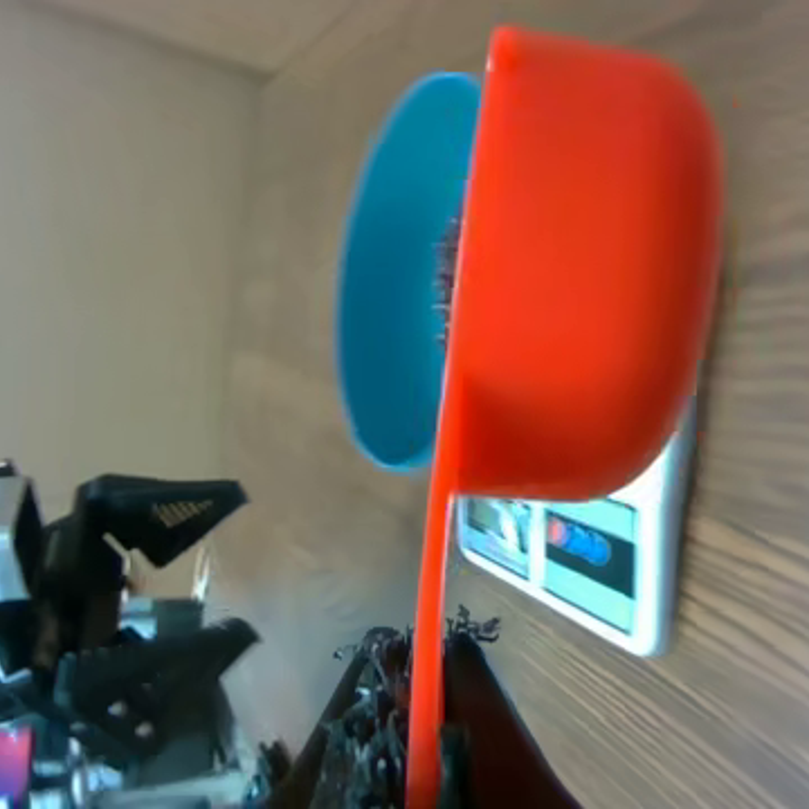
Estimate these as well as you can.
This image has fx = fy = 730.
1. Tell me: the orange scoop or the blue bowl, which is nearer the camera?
It's the orange scoop.
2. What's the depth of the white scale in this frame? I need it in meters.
Its depth is about 0.321 m.
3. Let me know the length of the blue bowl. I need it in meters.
0.166 m.
